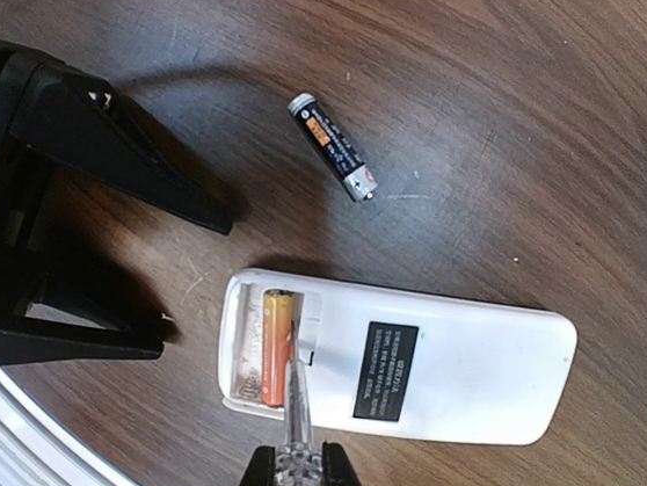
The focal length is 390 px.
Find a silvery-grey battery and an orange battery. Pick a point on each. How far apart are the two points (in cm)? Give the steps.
Silvery-grey battery: pixel (324, 132), depth: about 12.9 cm
Orange battery: pixel (277, 300), depth: about 13.2 cm
Gap across the image: about 5.9 cm
Depth gap = 13.2 - 12.9 = 0.3 cm
Total distance = sqrt(gap across the image^2 + depth gap^2) = sqrt(5.9^2 + 0.3^2) = 5.9 cm
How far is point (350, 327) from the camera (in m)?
0.127
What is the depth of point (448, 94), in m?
0.130
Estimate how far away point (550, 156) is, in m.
0.127
